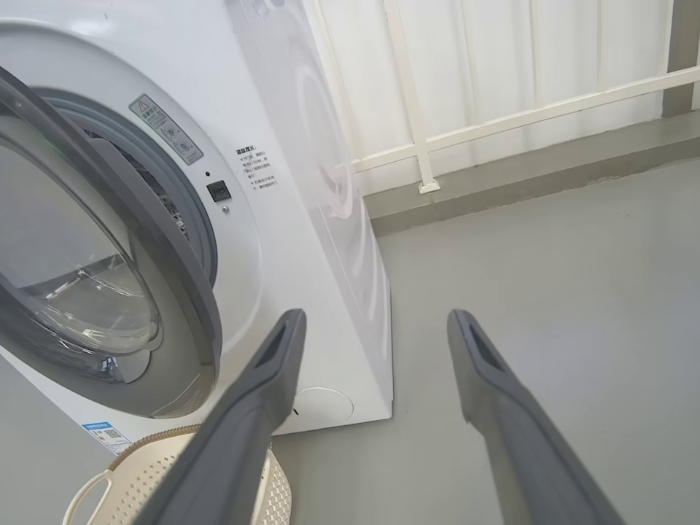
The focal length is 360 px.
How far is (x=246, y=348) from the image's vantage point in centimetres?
48.4

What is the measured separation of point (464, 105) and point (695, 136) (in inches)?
24.27

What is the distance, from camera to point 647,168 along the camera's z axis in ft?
3.025

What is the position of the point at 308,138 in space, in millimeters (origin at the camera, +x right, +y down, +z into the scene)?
(-51, -158, 450)

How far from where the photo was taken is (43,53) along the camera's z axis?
33.7cm

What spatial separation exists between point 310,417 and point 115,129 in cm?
47.1

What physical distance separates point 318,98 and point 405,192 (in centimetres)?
62.7

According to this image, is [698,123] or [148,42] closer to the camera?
[148,42]

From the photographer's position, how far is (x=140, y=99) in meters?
0.357

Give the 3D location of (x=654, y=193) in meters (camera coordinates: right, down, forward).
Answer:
(0.781, -0.177, 0.847)

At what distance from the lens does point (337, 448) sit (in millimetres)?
561

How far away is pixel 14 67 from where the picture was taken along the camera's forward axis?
347 mm

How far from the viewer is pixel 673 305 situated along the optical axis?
0.560 metres

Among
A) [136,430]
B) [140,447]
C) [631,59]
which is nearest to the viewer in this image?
[140,447]

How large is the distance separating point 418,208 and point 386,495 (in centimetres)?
76.1

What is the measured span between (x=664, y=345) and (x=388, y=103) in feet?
2.799

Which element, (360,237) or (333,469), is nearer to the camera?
(333,469)

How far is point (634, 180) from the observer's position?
936 mm

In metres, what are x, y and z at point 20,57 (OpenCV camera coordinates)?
(-0.325, -0.203, 0.340)

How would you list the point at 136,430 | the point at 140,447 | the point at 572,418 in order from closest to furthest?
the point at 572,418
the point at 140,447
the point at 136,430

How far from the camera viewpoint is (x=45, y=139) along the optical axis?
0.734 feet

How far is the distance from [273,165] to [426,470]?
44.6 centimetres

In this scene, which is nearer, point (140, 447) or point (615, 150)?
point (140, 447)
